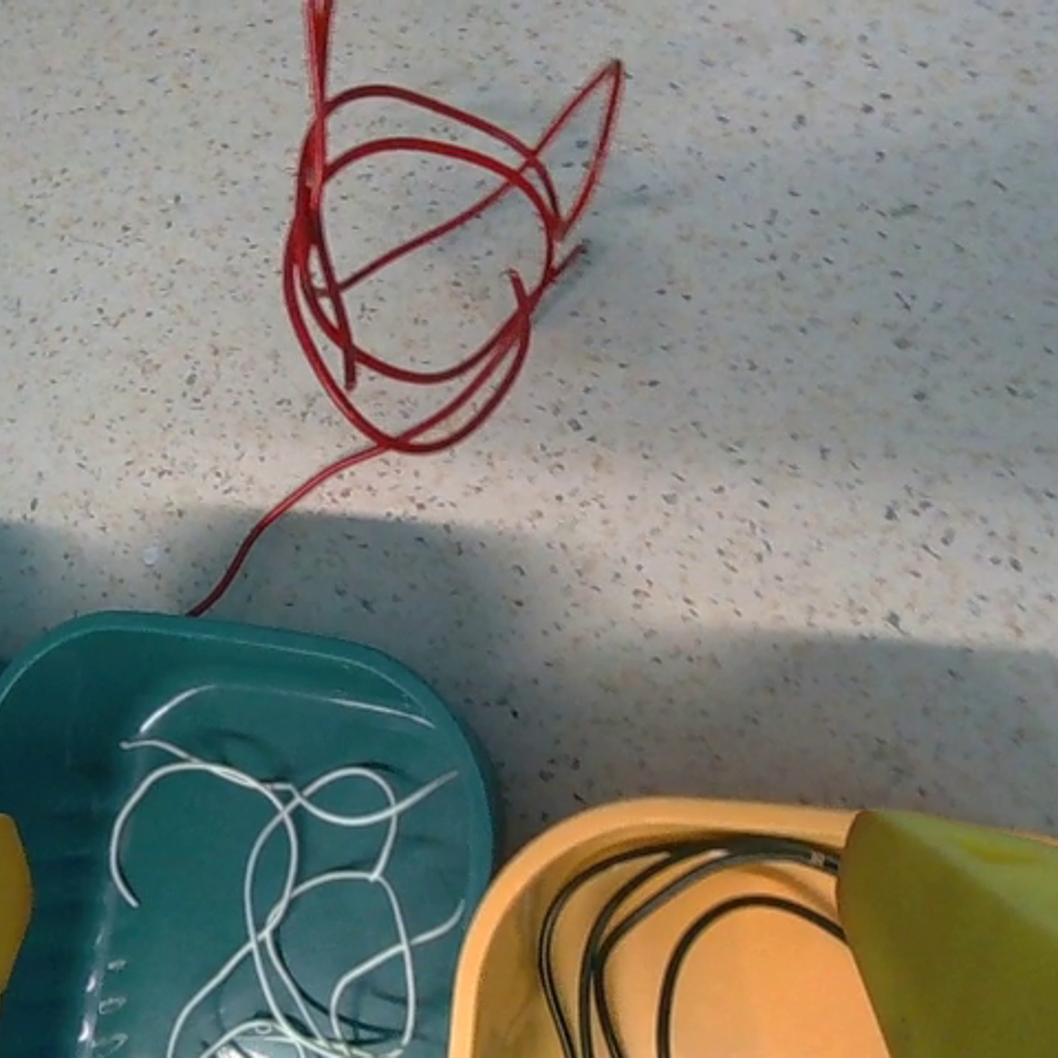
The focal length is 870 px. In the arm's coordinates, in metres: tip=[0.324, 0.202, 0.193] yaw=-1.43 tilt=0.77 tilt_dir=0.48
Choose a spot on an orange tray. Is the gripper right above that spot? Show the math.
Orange tray: at (679, 821)
Going straight down, the gripper lands at: (583, 809)
Offset right in the image ≈ 0.021 m
Offset up in the image ≈ -0.002 m
Image right, in the arm's axes = (cos(yaw), sin(yaw)) = (cos(-1.43), sin(-1.43)) = (0.140, -0.990)
Image up, in the arm's axes = (-sin(yaw), cos(yaw)) = (0.990, 0.140)
Move = offset right × image right + offset up × image up = 0.021 × (0.140, -0.990) + (-0.002) × (0.990, 0.140) = (0.001, -0.021) m
New position = tip + move = (0.324, 0.202) + (0.001, -0.021) = (0.325, 0.181) m
Distance to move = √(0.001² + (-0.021)²) = 0.021 m
Lined up (within 0.02 m)? 0.021 ≥ 0.02, so no
